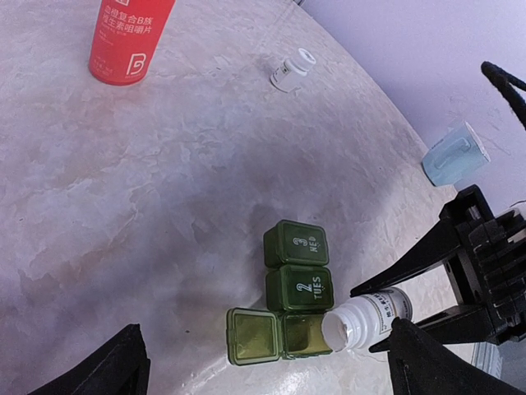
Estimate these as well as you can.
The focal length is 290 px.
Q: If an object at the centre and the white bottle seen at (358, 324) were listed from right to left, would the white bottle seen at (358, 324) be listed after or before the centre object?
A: before
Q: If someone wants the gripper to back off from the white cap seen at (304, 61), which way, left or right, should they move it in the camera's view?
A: left
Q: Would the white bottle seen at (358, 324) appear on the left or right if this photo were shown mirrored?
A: left
